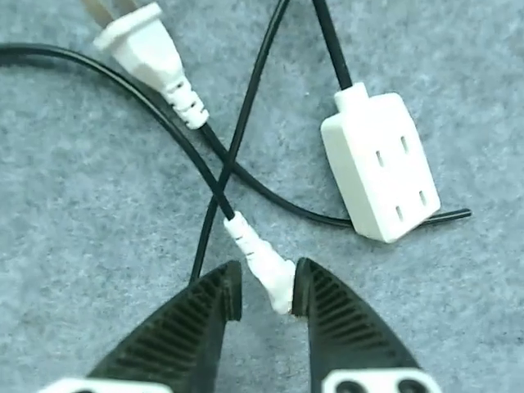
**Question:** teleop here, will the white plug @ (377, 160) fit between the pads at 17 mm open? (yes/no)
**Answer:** No

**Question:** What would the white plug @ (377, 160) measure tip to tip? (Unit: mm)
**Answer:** Approx. 59 mm

